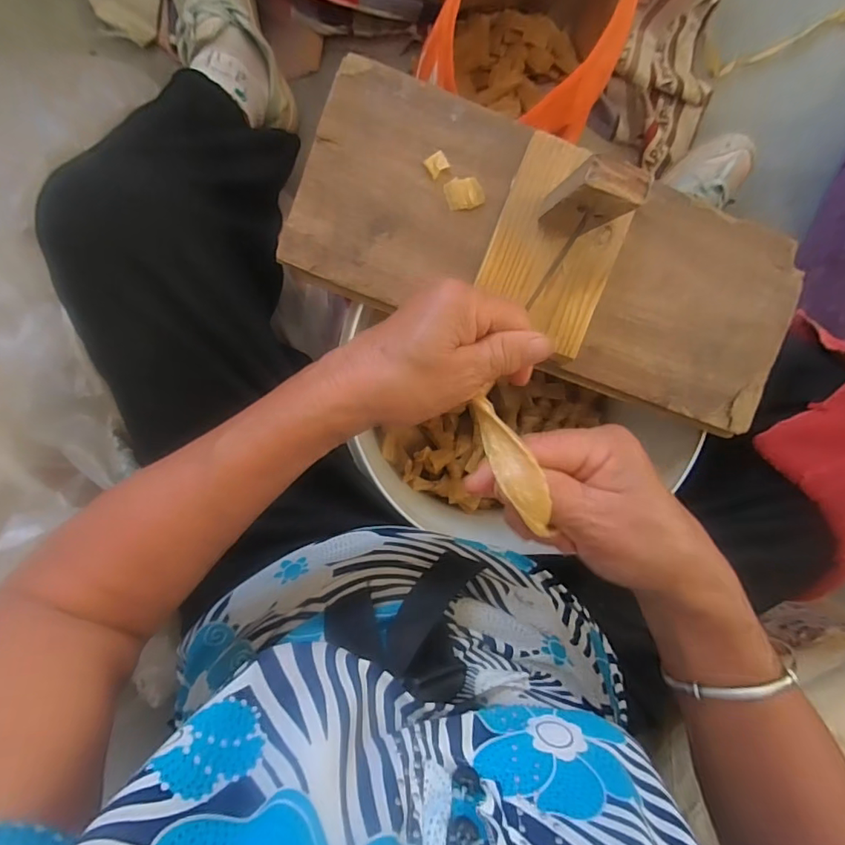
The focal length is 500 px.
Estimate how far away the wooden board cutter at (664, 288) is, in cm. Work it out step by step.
Edges: (307, 159), (781, 341)
Real size across the line of sight: about 37.5 cm
Size in the image = sqrt((781 - 307)^2 + (341 - 159)^2) = 508 px
Distance = focal length * real size / size in the image = 500 * 37.5 / 508 = 36.9 cm
